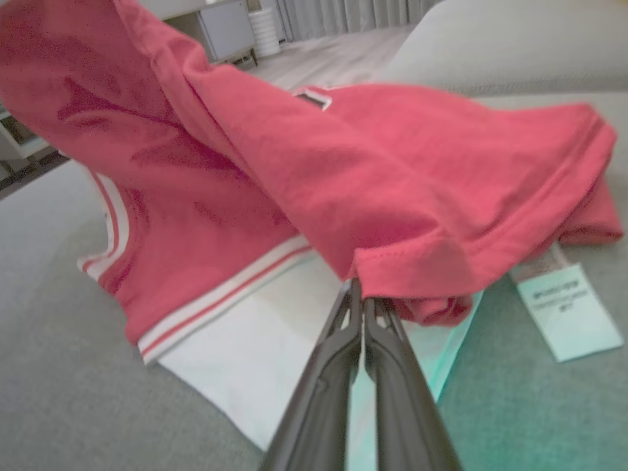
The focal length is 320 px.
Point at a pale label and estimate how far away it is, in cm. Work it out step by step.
Location: (568, 307)
Opposite edges: (536, 257), (592, 354)
Size in pixels = √((592 - 536)² + (354 - 257)²) = 112 px
True size ≈ 4.6 cm
Depth = focal length × true size / size in pixels = 320 × 4.6 / 112 = 13.1 cm
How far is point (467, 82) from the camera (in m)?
0.486
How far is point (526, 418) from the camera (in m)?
0.105
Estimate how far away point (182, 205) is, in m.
0.206
